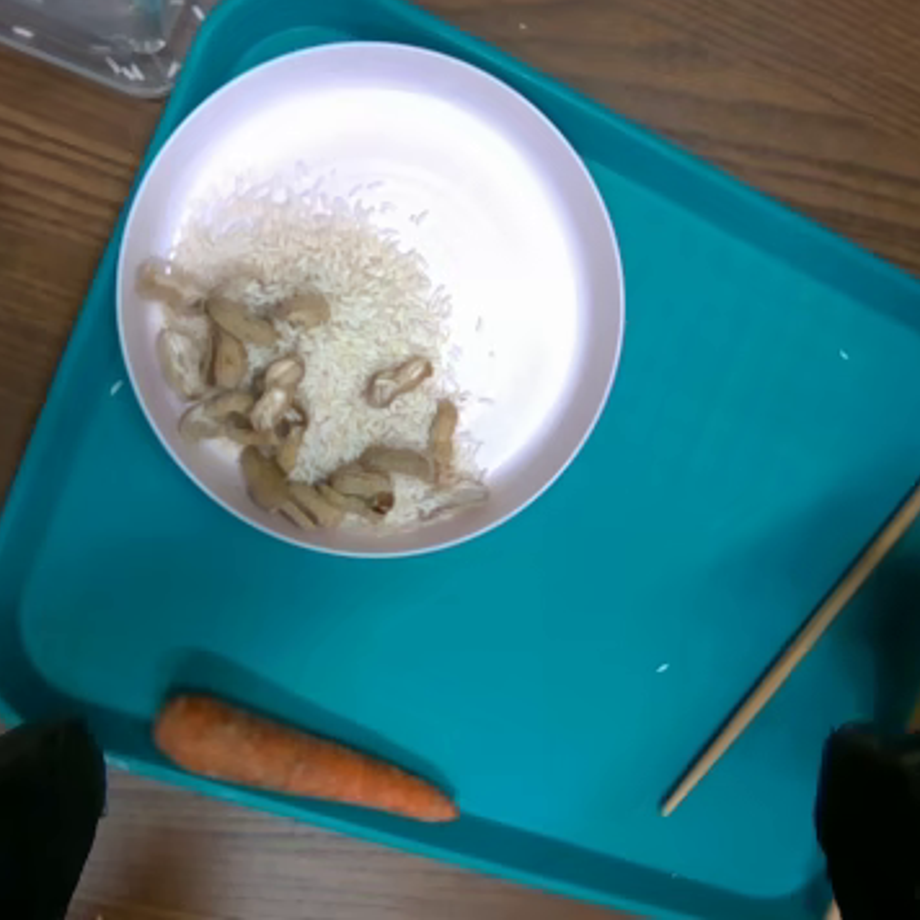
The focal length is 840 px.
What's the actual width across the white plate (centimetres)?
18.6 cm or so.
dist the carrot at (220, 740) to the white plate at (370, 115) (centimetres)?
That's roughly 23.8 cm.
